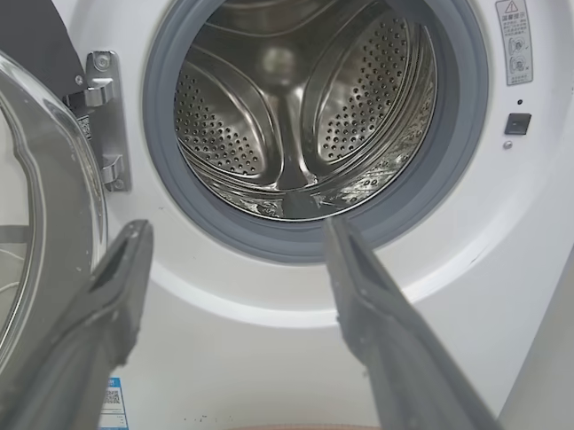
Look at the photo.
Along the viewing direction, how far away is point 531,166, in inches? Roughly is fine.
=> 19 in
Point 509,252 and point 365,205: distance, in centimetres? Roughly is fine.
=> 17 cm
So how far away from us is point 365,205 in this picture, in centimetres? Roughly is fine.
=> 53 cm
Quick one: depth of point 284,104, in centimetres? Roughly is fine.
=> 82 cm
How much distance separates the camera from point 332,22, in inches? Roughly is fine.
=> 30 in
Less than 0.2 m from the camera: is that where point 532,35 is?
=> no
